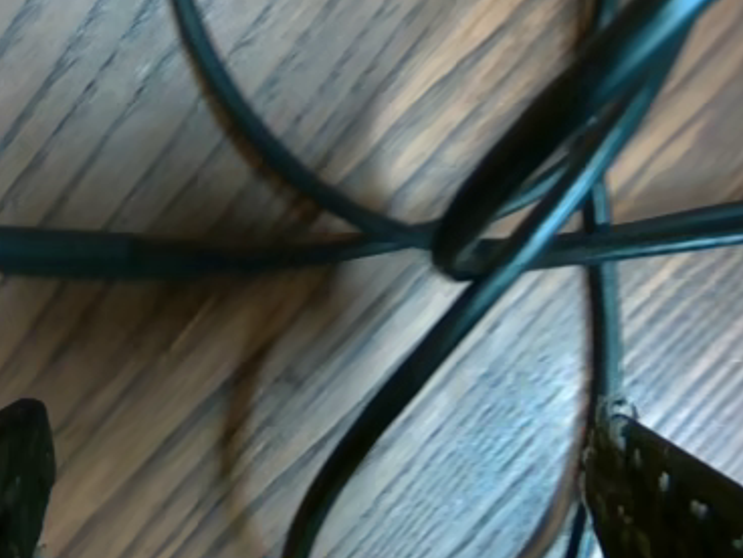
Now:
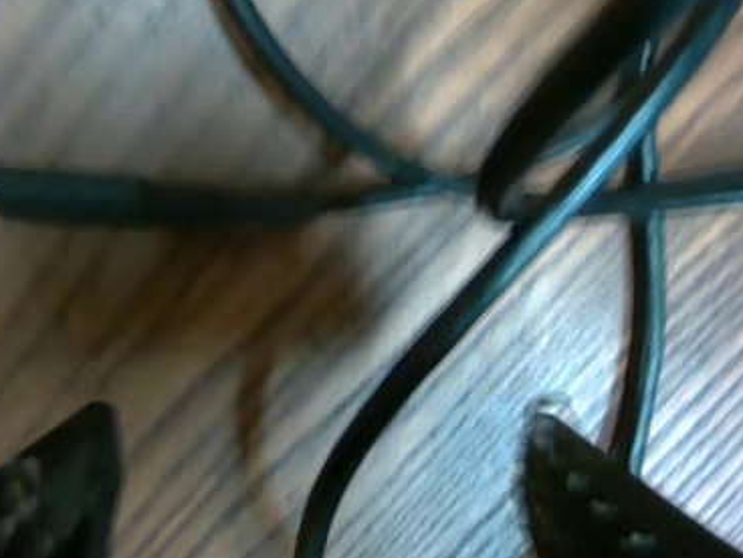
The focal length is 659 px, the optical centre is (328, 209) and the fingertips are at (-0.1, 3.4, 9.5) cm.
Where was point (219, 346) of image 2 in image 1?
[204, 389]
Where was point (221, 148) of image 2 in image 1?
[203, 207]
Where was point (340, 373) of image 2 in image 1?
[318, 412]
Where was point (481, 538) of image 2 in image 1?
out of view
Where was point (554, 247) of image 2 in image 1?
[516, 291]
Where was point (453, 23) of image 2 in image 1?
[417, 86]
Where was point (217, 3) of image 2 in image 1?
[198, 76]
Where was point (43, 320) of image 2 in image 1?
[38, 367]
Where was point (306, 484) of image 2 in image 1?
[288, 517]
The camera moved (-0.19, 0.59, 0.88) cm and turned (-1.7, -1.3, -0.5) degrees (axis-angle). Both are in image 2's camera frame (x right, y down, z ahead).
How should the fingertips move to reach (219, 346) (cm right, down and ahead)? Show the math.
In image 1: (204, 389)
Lens distortion: small
Without the rotation = (204, 389) rotated by (1.7, 1.3, 0.5) degrees = (219, 366)
Disparity in y = 366 − 346 = 20 px
Pixels from centre = 366 − 209 = 157 px
Depth = (focal length × move down − pixels from centre × move ahead) ÷ disparity = (659 × 0.59 − 157 × 0.88) ÷ 20 = (388.81 − 138.16) ÷ 20 = 250.65 ÷ 20 = 12.5 cm
Right of the camera = (x − centre x) × depth ÷ focal length = (219 − 328) × 12.5 ÷ 659 = -2.1 cm
Down from the camera = (y − centre y) × depth ÷ focal length = (346 − 209) × 12.5 ÷ 659 = 2.6 cm
Offset = (right, down, depth) − fingertips = (-2.1, 2.6, 12.5) − (-0.1, 3.4, 9.5) = (-2.0, -0.8, 3.0) cm
If I closed now, would that point be between the fingertips? no
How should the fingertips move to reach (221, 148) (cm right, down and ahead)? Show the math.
In image 1: (203, 207)
Lens distortion: small
Without the rotation = (203, 207) rotated by (1.7, 1.3, 0.5) degrees = (218, 186)
Disparity in y = 186 − 148 = 38 px
Pixels from centre = 186 − 209 = -23 px
Depth = (focal length × move down − pixels from centre × move ahead) ÷ disparity = (659 × 0.59 − (-23) × 0.88) ÷ 38 = (388.81 − (-20.24)) ÷ 38 = 409.05 ÷ 38 = 10.8 cm
Right of the camera = (x − centre x) × depth ÷ focal length = (221 − 328) × 10.8 ÷ 659 = -1.8 cm
Down from the camera = (y − centre y) × depth ÷ focal length = (148 − 209) × 10.8 ÷ 659 = -1.0 cm
Offset = (right, down, depth) − fingertips = (-1.8, -1.0, 10.8) − (-0.1, 3.4, 9.5) = (-1.7, -4.4, 1.3) cm
If I closed now, would that point be between the fingertips? no
